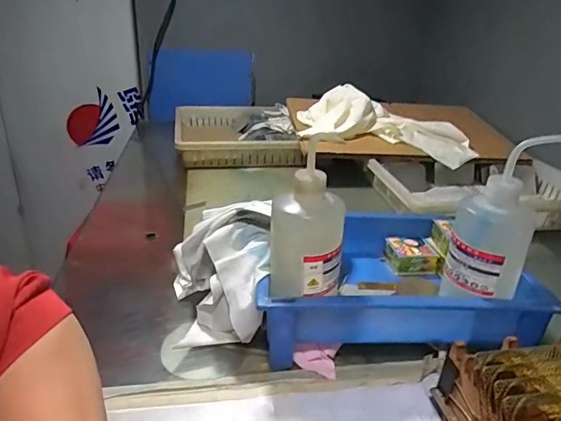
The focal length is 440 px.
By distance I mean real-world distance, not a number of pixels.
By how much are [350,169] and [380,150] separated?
0.090 m

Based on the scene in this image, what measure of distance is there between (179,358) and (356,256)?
0.903 feet

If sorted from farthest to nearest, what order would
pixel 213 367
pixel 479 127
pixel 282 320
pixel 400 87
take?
pixel 400 87 → pixel 479 127 → pixel 213 367 → pixel 282 320

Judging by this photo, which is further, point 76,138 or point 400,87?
point 400,87

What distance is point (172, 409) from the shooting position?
40.8cm

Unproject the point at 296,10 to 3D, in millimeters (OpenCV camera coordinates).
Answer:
(48, -606, 1345)

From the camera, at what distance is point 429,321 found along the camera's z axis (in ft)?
1.467

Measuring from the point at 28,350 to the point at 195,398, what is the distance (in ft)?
0.645

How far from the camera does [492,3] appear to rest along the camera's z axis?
5.317 feet

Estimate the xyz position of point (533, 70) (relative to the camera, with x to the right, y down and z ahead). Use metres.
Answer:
(1.020, -0.566, 1.791)

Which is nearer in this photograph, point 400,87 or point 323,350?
point 323,350

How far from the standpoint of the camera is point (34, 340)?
0.890 feet

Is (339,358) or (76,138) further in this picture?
(76,138)

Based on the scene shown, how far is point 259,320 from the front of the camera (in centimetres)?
45.8

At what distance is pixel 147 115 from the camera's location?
1.544m

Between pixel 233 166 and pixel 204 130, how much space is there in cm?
37.0

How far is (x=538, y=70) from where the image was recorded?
1.793m

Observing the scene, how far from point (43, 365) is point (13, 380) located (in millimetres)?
16

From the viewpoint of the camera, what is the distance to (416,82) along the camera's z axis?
180.5cm

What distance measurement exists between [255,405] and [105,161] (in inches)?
54.26

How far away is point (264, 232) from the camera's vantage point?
523 millimetres

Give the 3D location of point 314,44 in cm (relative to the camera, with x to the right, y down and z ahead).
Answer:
(11.5, -56.7, 151.7)

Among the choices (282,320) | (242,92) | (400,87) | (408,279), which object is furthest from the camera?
(400,87)
